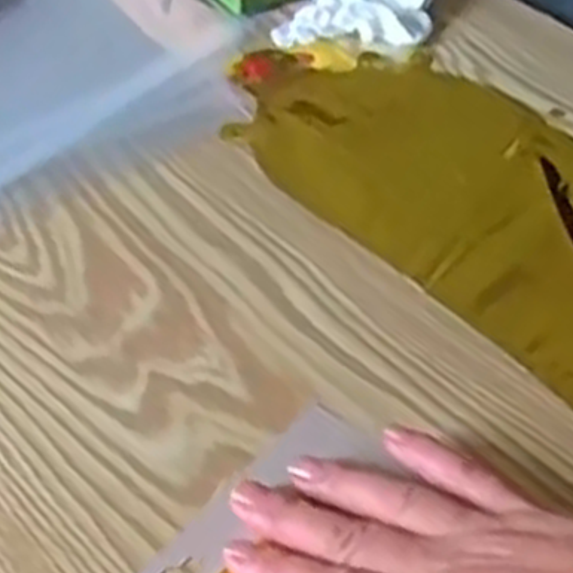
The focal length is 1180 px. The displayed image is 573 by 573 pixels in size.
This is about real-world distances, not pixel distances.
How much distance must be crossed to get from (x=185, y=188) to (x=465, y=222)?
5.07 inches

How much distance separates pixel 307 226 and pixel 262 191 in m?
0.031

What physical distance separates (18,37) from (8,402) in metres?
0.262

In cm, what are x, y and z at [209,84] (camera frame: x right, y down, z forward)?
(-4.1, -10.4, 62.4)

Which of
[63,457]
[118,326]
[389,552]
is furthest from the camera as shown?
[118,326]

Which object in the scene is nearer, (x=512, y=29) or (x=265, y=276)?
(x=265, y=276)

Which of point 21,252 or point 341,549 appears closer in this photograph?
point 341,549

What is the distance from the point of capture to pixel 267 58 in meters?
0.641

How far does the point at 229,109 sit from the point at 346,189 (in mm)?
81

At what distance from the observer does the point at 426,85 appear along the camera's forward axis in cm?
61.7

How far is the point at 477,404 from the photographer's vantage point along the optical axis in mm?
463

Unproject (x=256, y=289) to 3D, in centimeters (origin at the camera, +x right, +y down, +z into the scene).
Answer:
(-1.3, 0.1, 50.7)

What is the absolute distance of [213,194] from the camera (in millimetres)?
553

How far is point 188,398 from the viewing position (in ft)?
1.505

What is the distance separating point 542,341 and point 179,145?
0.671 ft

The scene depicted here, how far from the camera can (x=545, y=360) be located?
1.574ft

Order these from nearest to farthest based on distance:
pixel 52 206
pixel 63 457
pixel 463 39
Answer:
pixel 63 457, pixel 52 206, pixel 463 39

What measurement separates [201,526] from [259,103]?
0.259 metres

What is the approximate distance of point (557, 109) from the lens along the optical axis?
2.002 ft

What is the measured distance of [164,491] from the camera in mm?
424

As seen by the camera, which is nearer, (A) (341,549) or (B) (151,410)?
(A) (341,549)

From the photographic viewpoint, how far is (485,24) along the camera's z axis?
26.28 inches

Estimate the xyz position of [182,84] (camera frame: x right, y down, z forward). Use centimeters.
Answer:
(-5.5, -10.5, 63.1)
